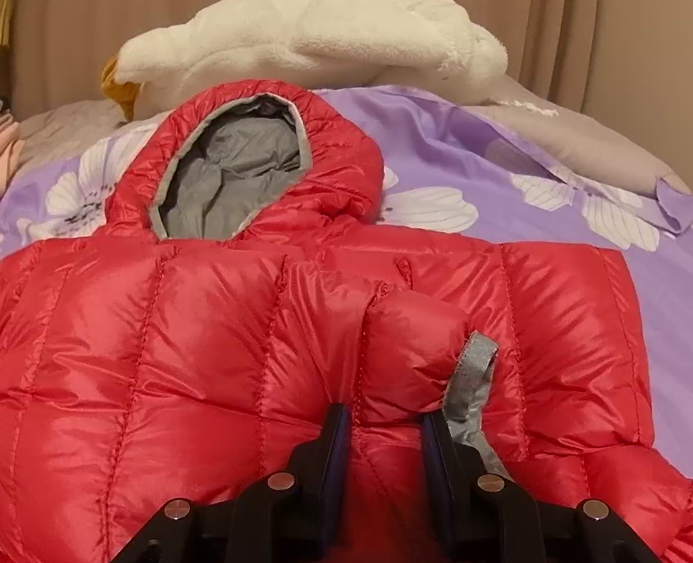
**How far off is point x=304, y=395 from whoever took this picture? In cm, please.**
Roughly 10.8 centimetres

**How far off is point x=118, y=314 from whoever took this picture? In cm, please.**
Roughly 11.1 centimetres

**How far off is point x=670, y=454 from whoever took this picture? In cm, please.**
Roughly 8.8 centimetres

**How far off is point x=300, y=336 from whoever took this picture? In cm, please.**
Roughly 11.3 centimetres

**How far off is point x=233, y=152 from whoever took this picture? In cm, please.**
Roughly 26.2 centimetres

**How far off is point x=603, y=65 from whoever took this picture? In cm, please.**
Roughly 79.2 centimetres

